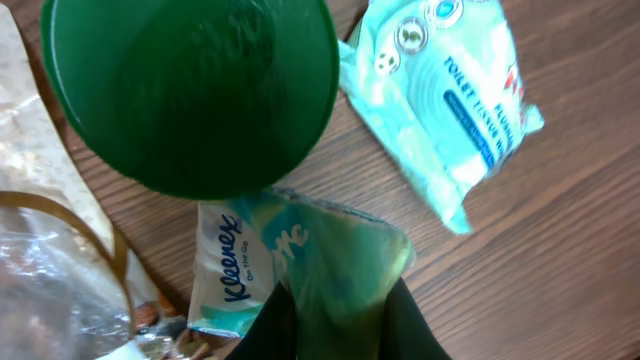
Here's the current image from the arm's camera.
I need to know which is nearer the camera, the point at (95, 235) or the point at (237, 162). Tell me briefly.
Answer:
Closer: the point at (237, 162)
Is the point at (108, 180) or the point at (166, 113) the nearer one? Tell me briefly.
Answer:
The nearer one is the point at (166, 113).
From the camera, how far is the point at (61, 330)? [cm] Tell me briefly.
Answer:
Somewhere near 15.7 cm.
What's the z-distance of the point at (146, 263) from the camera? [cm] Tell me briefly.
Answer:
Roughly 17.8 cm from the viewpoint.
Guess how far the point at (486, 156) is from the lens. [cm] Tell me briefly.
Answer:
Around 14.0 cm.
